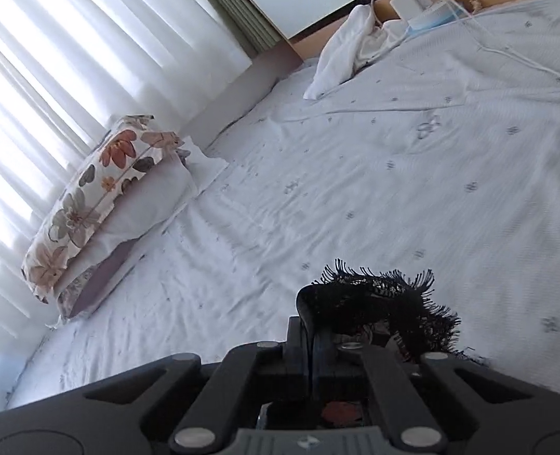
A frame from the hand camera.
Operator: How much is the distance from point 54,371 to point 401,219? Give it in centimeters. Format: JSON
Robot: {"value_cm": 121.0}
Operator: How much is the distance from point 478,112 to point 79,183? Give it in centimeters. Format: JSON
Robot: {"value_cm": 112.1}
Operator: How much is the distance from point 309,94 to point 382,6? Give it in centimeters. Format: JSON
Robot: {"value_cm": 32.3}
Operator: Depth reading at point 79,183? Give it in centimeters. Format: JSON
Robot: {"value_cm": 111.0}
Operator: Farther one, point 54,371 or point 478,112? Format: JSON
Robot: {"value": "point 54,371"}
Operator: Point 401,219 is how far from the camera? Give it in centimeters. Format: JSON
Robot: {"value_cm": 39.2}
